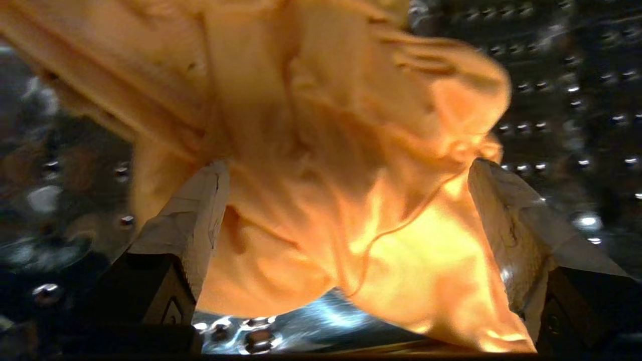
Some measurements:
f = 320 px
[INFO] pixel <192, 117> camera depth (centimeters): 15.3
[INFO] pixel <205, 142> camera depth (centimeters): 14.9
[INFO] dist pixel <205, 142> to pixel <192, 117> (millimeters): 15
